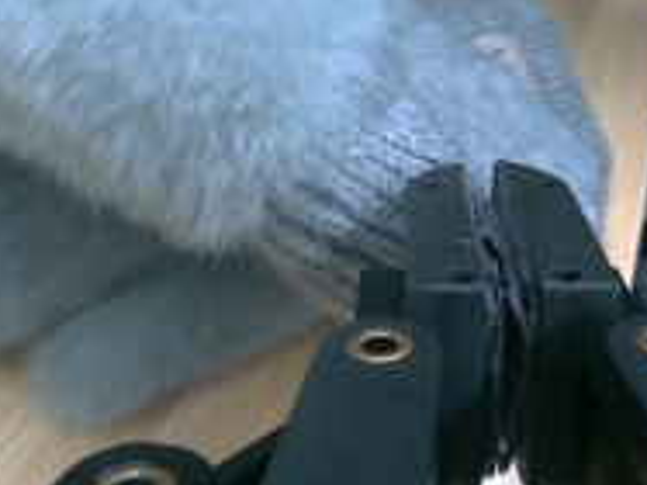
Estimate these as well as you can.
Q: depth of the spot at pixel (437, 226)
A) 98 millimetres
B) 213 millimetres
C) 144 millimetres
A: A)
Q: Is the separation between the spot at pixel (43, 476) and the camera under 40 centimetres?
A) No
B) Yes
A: B)
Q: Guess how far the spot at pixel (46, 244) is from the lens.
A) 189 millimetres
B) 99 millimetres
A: A)
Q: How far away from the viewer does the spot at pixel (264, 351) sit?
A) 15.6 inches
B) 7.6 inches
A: B)
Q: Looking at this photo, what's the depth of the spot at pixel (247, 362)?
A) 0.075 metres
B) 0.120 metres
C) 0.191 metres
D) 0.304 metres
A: C)
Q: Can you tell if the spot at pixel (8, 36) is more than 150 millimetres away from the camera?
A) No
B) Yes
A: A)
